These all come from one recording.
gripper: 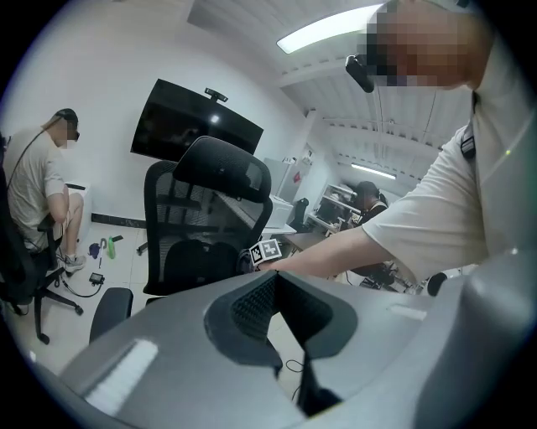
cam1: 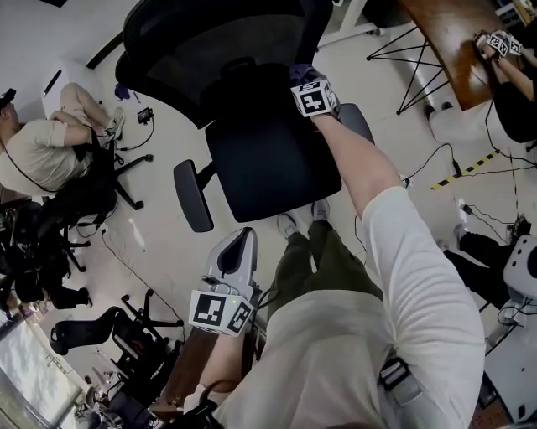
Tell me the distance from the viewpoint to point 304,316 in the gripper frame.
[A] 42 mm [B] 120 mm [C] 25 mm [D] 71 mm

[D] 71 mm

